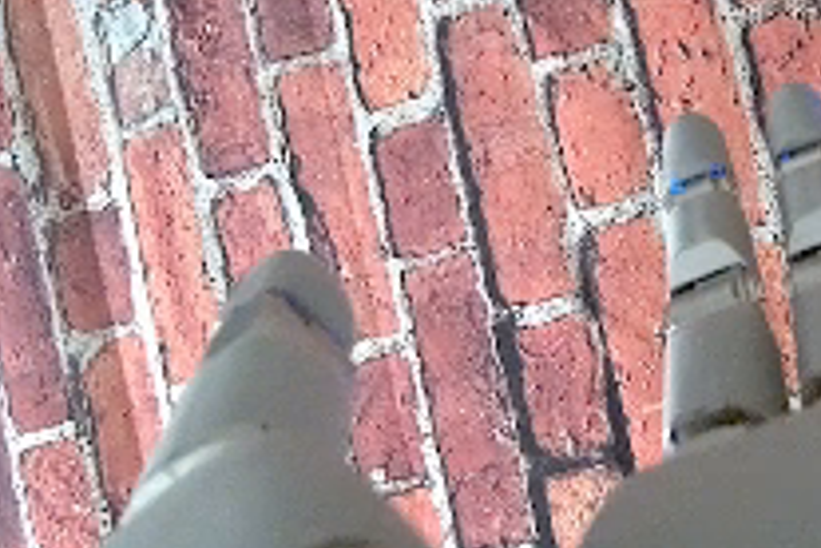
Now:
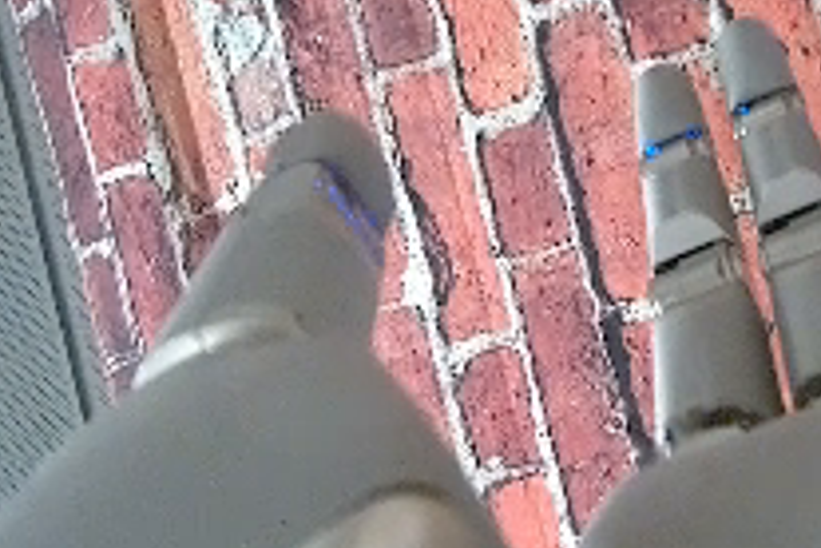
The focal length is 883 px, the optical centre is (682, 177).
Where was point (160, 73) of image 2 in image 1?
[33, 60]
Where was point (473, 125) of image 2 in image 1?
[367, 121]
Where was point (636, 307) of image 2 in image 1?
[529, 311]
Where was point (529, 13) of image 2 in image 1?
[430, 9]
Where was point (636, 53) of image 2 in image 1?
[537, 52]
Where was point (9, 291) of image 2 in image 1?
out of view
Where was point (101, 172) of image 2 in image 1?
out of view
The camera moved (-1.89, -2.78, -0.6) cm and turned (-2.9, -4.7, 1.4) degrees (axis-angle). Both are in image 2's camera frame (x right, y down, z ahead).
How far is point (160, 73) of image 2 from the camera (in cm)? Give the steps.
Same point in image 1: (33, 60)
Lens distortion: small, but non-square pixels can throw off triangulation
Depth by eye ≈ 70.3 cm
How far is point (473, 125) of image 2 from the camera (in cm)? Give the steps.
Same point in image 1: (367, 121)
Lens distortion: small
Without the rotation = (367, 121) rotated by (2.9, 4.7, -1.4) degrees = (444, 85)
Parallax in y = 85 − 125 = -40 px
Pixels from centre = 85 − 177 = -92 px
Depth = (focal length × move down − pixels from centre × move ahead) ÷ parallax = (883 × (-2.78) − (-92) × (-0.6)) ÷ (-40) = (-2454.74 − 55.2) ÷ (-40) = -2509.94 ÷ (-40) = 62.7 cm
